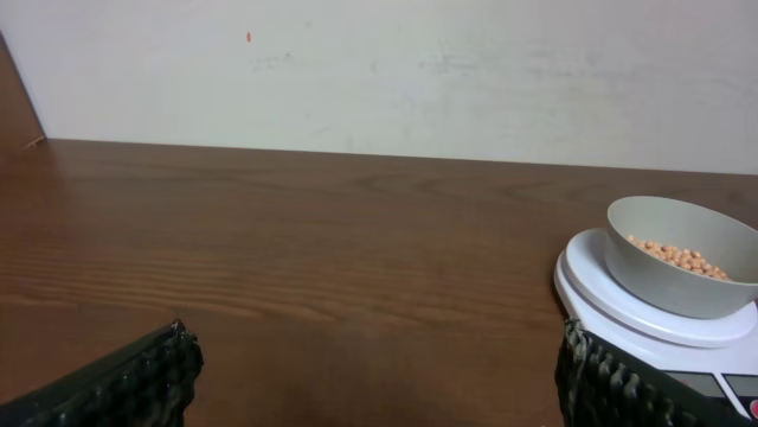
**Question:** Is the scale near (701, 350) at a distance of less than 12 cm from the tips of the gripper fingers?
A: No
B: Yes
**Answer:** A: No

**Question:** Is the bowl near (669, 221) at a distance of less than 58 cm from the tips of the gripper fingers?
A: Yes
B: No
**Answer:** A: Yes

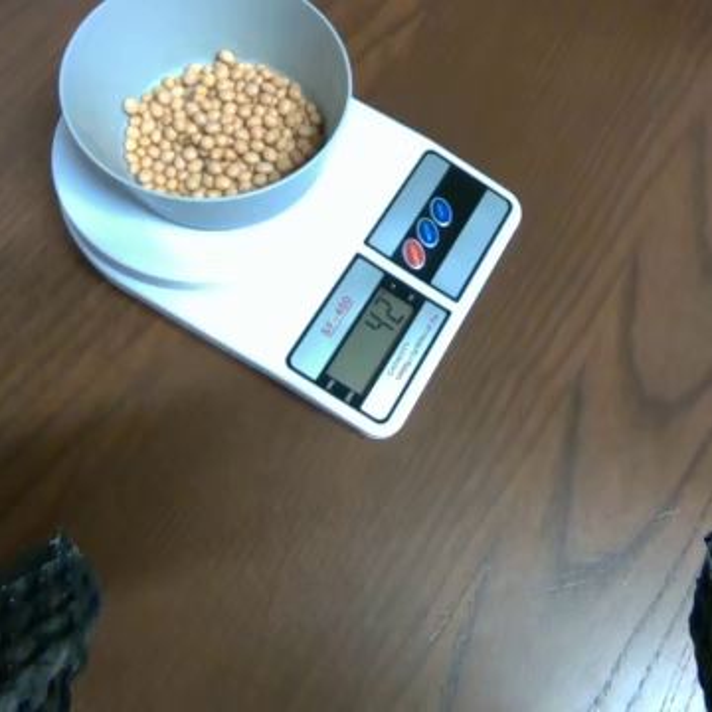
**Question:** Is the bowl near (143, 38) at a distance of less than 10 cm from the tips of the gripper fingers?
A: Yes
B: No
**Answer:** B: No

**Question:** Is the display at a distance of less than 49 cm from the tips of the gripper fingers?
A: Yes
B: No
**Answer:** A: Yes

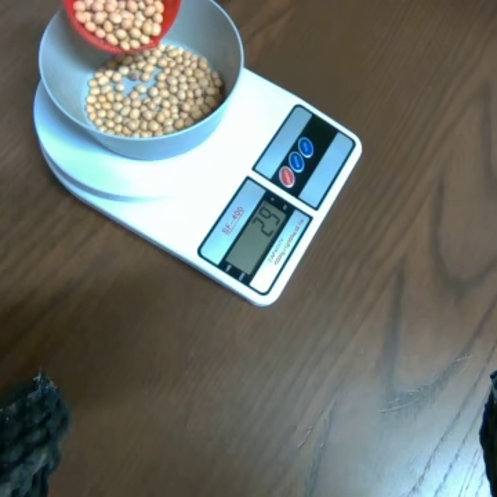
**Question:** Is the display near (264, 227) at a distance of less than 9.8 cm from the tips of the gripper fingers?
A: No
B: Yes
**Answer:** A: No

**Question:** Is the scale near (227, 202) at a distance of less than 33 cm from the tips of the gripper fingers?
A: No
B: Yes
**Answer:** B: Yes

